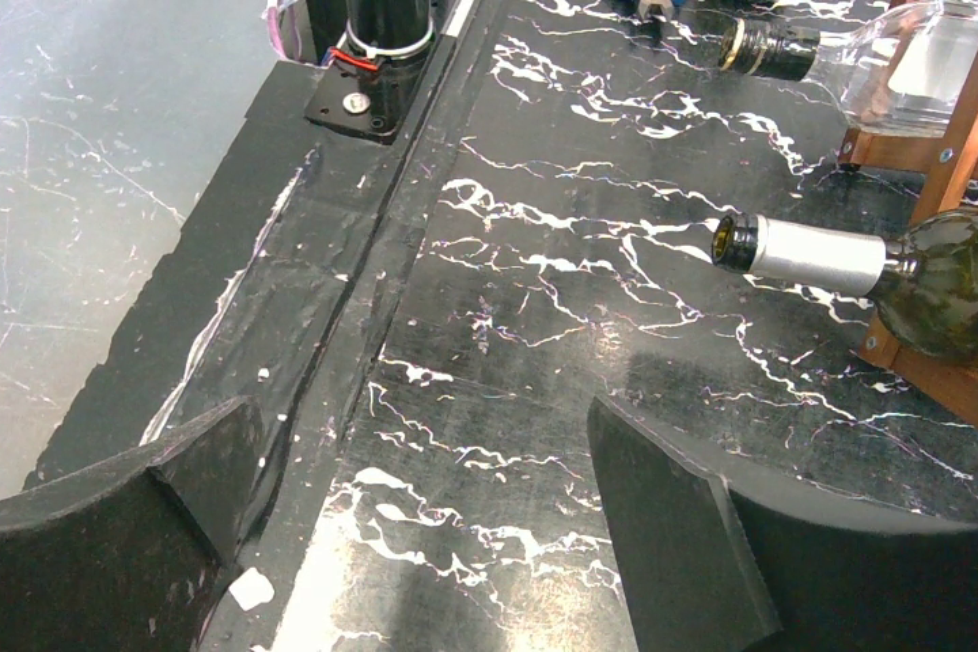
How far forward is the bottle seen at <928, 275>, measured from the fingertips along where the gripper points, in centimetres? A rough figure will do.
It's 10 centimetres.

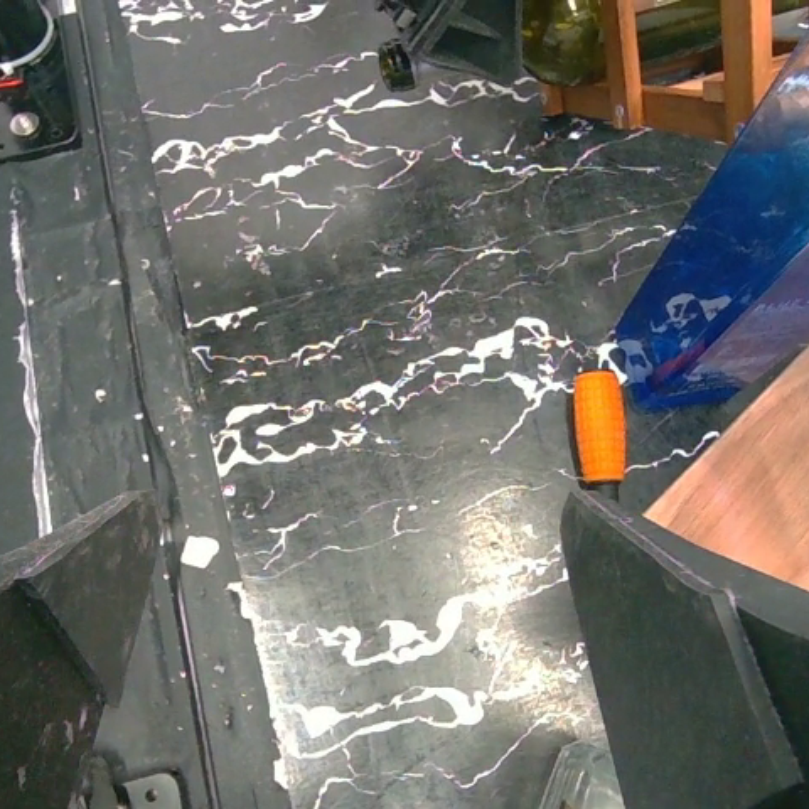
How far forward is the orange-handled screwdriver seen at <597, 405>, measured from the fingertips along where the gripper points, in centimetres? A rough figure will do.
It's 18 centimetres.

